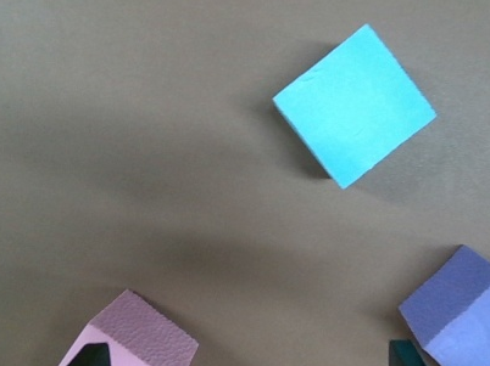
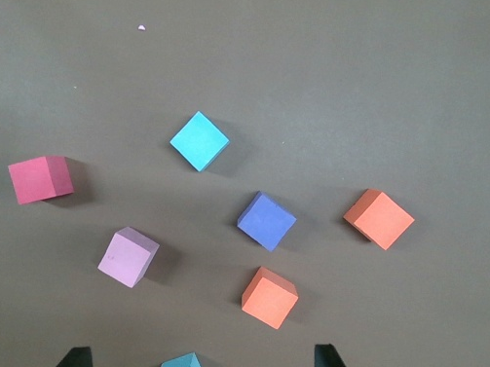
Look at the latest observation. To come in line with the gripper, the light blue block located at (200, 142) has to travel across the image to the right.
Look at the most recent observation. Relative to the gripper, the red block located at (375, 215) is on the right.
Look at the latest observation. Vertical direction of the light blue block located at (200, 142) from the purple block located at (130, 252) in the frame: up
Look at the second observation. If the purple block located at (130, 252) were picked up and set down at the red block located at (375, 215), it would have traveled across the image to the right.
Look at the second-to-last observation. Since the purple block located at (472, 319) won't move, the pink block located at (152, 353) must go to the right in the image to meet it.
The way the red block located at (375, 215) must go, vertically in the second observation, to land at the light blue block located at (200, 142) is up.
